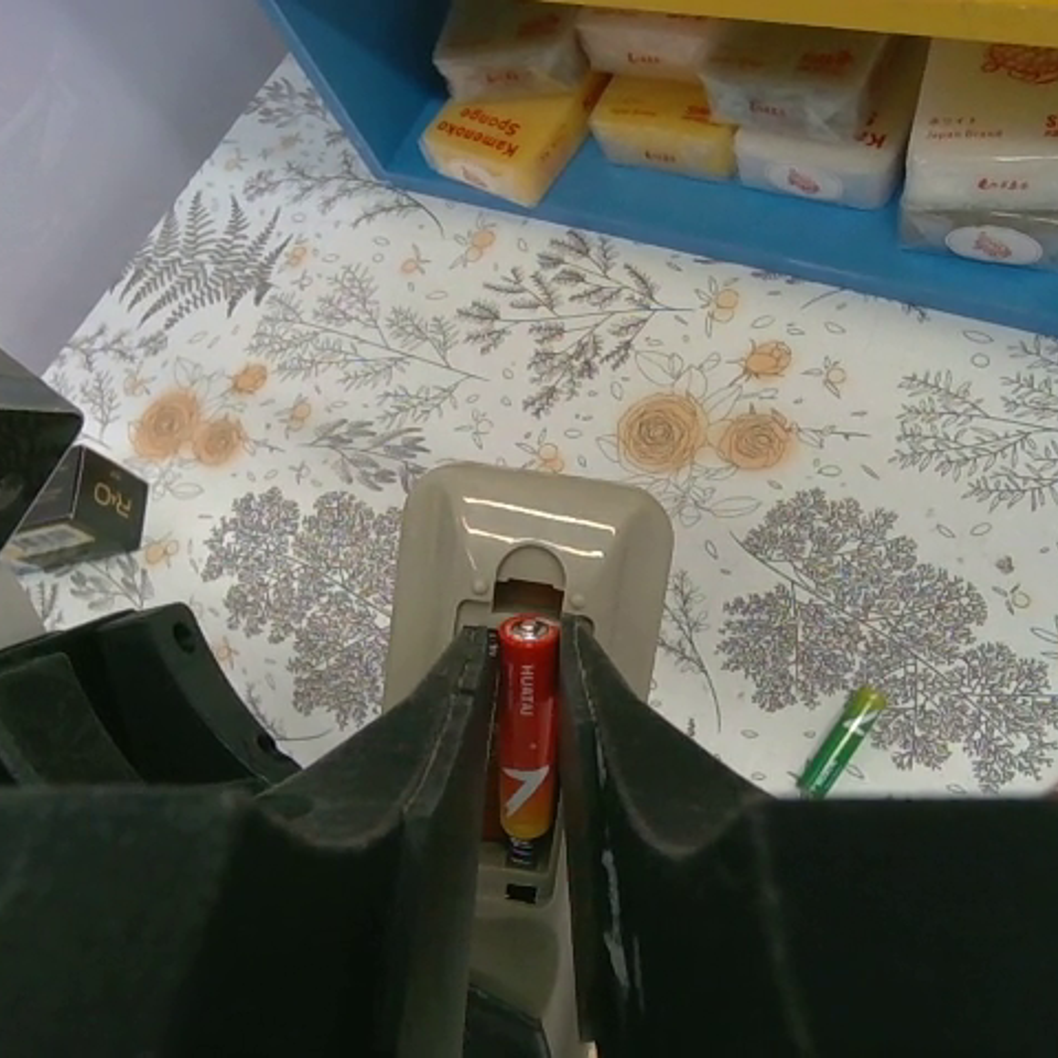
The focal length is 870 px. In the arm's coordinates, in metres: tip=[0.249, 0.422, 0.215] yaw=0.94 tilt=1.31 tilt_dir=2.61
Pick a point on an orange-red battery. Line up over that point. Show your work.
Orange-red battery: at (527, 640)
Where the gripper would land: (524, 649)
Offset right in the image: about 0.005 m
Offset up in the image: about -0.001 m
Image right, in the arm's axes = (cos(yaw), sin(yaw)) = (cos(0.94), sin(0.94)) = (0.590, 0.808)
Image up, in the arm's axes = (-sin(yaw), cos(yaw)) = (-0.808, 0.590)
Move = offset right * image right + offset up * image up = 0.005 * (0.590, 0.808) + (-0.001) * (-0.808, 0.590) = (0.004, 0.003) m
New position = tip + move = (0.249, 0.422) + (0.004, 0.003) = (0.253, 0.425) m
Distance to move = sqrt(0.004^2 + 0.003^2) = 0.005 m
Already lined up (within 0.02 m)? 0.005 < 0.02, so yes
